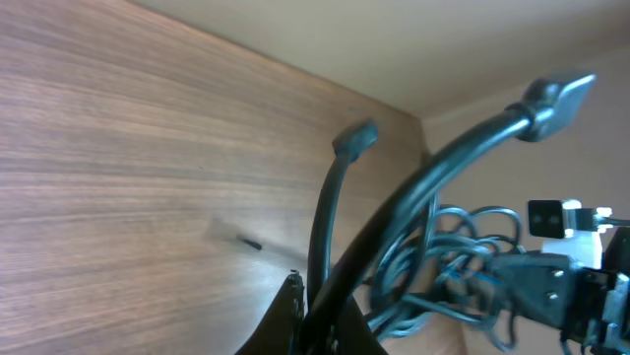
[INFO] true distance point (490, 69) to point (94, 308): 83.6 centimeters
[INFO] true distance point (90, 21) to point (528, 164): 91.0 centimeters
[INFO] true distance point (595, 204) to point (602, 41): 35.1 centimeters
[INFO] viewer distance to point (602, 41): 67.5 centimeters
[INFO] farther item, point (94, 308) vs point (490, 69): point (490, 69)
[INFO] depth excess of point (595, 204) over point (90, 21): 33.6 centimeters
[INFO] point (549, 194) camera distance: 75.6 centimeters
